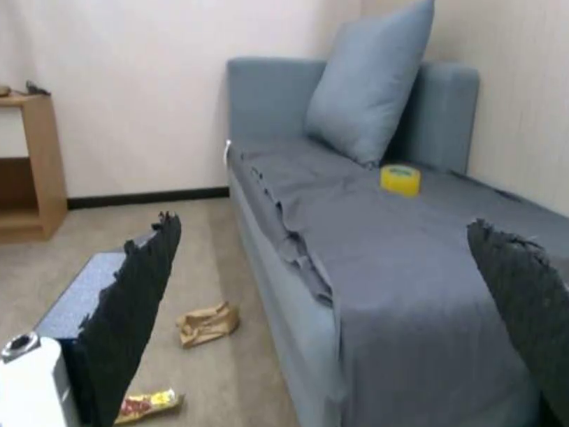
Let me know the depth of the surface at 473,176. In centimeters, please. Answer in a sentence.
That's 122cm.
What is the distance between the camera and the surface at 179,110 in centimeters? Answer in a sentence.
I'd say 180cm.
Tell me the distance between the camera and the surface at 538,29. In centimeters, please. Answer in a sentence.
The camera is 97cm from the surface at 538,29.
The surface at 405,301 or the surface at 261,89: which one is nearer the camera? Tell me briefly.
Should be the surface at 405,301.
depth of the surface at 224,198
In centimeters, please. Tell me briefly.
Somewhere near 196cm.
